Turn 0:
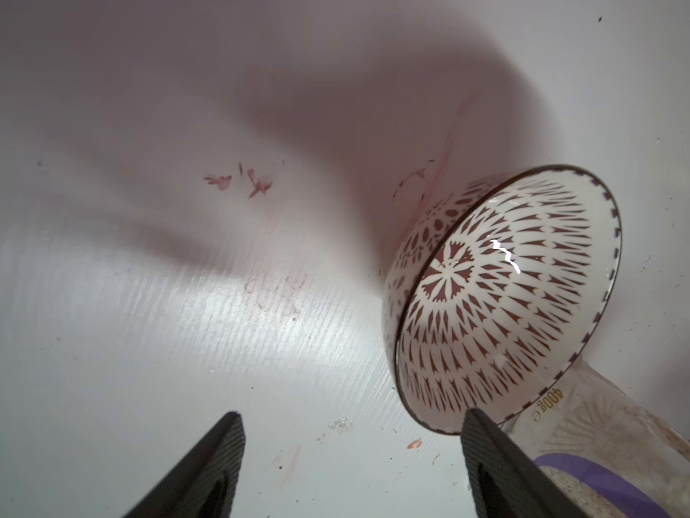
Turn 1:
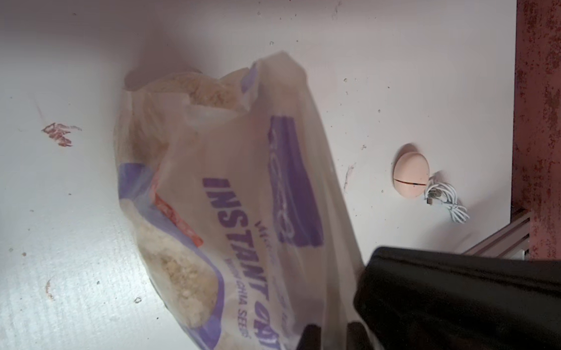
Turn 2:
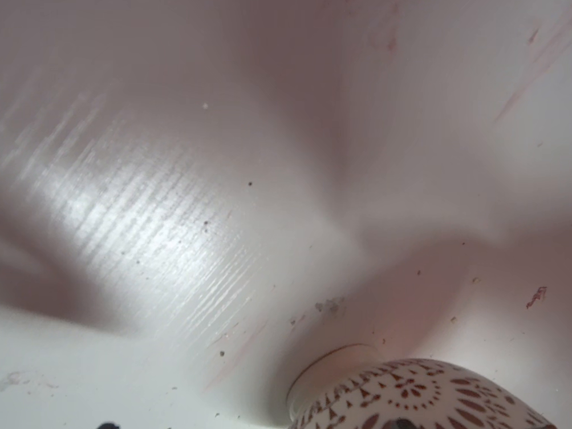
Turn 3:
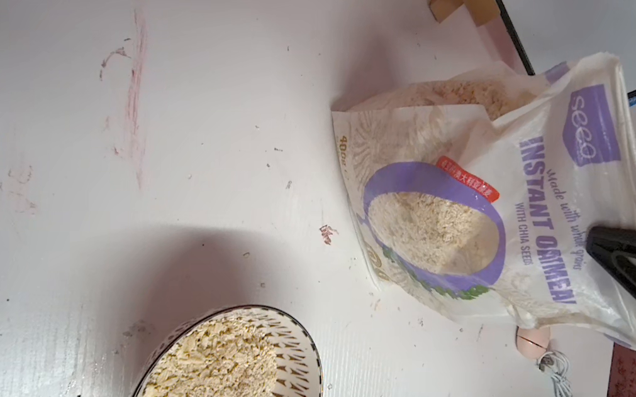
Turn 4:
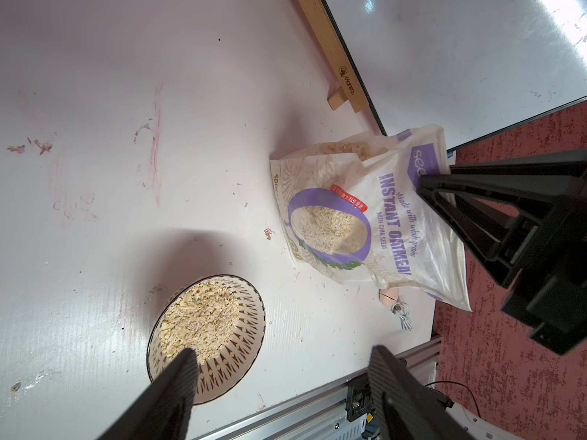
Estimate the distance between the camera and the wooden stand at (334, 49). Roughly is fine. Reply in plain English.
Seen from the camera, the wooden stand at (334, 49) lies at a depth of 31 cm.
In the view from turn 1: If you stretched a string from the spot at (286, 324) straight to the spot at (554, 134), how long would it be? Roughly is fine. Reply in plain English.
The spot at (286, 324) and the spot at (554, 134) sit about 61 cm from each other.
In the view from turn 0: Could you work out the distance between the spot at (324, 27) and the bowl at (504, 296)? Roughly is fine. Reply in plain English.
From the spot at (324, 27) to the bowl at (504, 296) it is 15 cm.
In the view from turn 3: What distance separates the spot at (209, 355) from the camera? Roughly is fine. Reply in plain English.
Relative to the camera, the spot at (209, 355) sits at a depth of 25 cm.
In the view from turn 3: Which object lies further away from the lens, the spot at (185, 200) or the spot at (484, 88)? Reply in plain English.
Ranking the spot at (185, 200) and the spot at (484, 88) by depth, the farther comes out as the spot at (185, 200).
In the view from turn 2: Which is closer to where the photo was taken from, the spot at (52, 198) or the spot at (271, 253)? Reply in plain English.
Of the two, the spot at (52, 198) and the spot at (271, 253), the one nearest the camera is the spot at (52, 198).
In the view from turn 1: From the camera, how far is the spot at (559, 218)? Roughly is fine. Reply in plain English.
Measured from the camera, the spot at (559, 218) is 52 cm away.
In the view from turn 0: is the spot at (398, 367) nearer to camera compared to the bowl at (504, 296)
yep
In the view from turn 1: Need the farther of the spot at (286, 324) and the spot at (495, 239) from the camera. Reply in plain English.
Depth comparison of the spot at (286, 324) and the spot at (495, 239): the farther is the spot at (495, 239).
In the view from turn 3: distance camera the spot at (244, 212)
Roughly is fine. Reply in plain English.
The range from the camera to the spot at (244, 212) is 29 cm.
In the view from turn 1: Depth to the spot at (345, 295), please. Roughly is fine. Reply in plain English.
The spot at (345, 295) lies at roughly 9 cm from the camera.
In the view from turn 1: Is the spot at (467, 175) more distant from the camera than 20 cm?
yep
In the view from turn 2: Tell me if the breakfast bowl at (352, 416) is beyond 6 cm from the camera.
yep
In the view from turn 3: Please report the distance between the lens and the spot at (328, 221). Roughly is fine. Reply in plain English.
The range from the camera to the spot at (328, 221) is 33 cm.
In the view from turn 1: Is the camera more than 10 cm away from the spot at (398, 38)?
yep
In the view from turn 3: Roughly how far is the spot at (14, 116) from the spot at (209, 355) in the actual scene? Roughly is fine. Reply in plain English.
distance from the spot at (14, 116) to the spot at (209, 355) is roughly 16 cm
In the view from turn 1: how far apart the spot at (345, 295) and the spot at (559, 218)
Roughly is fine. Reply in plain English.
Straight-line distance, the spot at (345, 295) to the spot at (559, 218): 63 cm.
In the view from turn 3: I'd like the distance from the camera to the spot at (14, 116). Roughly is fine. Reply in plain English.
Relative to the camera, the spot at (14, 116) sits at a depth of 23 cm.
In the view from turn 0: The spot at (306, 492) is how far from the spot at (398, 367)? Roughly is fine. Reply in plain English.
Straight-line distance, the spot at (398, 367) to the spot at (306, 492): 15 cm.
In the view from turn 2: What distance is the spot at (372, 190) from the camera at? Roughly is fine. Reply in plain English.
In camera coordinates, the spot at (372, 190) has a depth of 12 cm.
